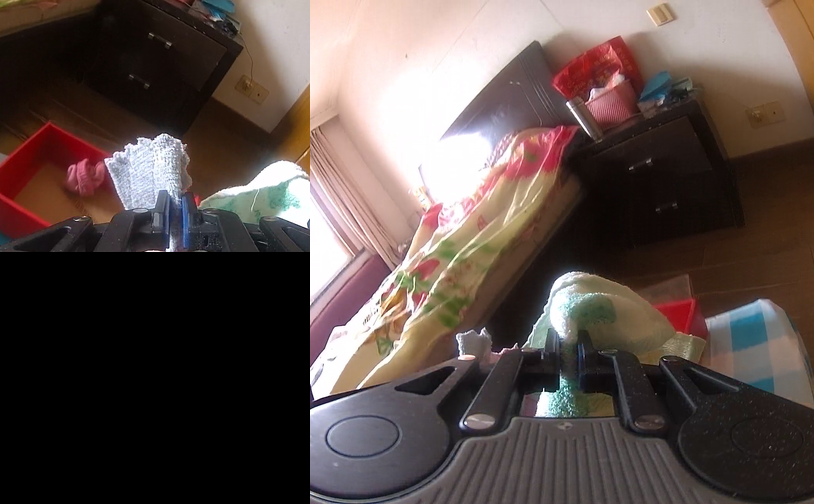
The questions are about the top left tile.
Question: Let me know the depth of point (137, 90). Roughly is fine.
Answer: Estimated at 1056 millimeters.

Question: Please determine whether point (185, 15) is closer to the camera than point (220, 143). Reply YES or NO.
Answer: YES

Question: Is point (277, 56) less than 700 millimeters away from where the picture was taken? Reply YES or NO.
Answer: NO

Question: What's the as-the-crow-flies distance from point (23, 189) to point (220, 143)? Roughly is fine.
Answer: Around 1038 millimeters, point to point.

Question: Check whether point (274, 53) lies at a greater depth than point (96, 173). Reply YES or NO.
Answer: YES

Question: Estimate the distance from the camera to point (23, 189). Roughly is fine.
Answer: Close to 366 millimeters.

